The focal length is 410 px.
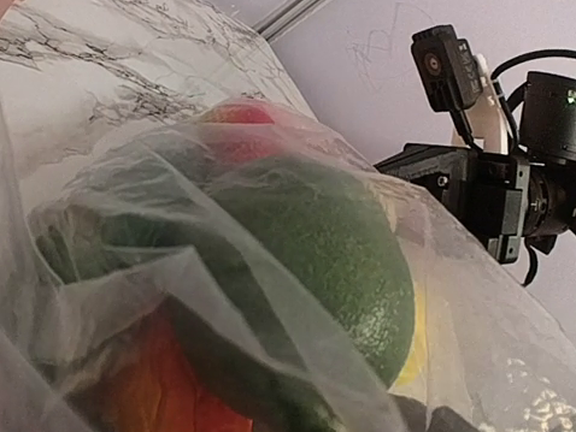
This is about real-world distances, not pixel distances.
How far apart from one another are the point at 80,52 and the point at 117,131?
0.063 metres

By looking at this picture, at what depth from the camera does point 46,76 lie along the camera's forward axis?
7.11 inches

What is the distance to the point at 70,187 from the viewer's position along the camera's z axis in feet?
0.509

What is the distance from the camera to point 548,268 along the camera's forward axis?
0.530 meters

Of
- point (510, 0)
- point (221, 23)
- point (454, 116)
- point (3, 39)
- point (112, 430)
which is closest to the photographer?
point (112, 430)

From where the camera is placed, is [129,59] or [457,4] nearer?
[129,59]

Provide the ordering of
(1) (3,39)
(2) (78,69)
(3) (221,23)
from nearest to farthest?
1. (1) (3,39)
2. (2) (78,69)
3. (3) (221,23)

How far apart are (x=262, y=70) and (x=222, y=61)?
0.116 metres

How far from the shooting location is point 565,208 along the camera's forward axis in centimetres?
26.1

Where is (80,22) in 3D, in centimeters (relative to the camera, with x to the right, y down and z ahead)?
(-13.9, -13.3, 23.0)

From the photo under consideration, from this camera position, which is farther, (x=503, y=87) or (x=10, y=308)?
(x=503, y=87)

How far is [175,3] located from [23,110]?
1.002 feet

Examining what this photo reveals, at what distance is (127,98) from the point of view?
0.233 metres

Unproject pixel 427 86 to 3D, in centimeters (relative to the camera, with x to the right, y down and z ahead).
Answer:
(9.1, -8.4, 24.5)

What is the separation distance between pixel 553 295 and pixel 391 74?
43.3cm

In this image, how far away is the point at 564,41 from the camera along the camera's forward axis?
49.9cm

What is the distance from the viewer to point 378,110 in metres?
0.625

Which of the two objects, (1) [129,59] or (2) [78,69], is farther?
(1) [129,59]

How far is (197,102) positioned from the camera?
1.018ft

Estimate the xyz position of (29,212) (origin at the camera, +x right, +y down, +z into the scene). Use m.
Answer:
(-0.100, -0.002, 0.135)

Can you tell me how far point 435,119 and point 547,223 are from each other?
371 mm

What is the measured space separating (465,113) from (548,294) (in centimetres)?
45.3

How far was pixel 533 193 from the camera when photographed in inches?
9.56
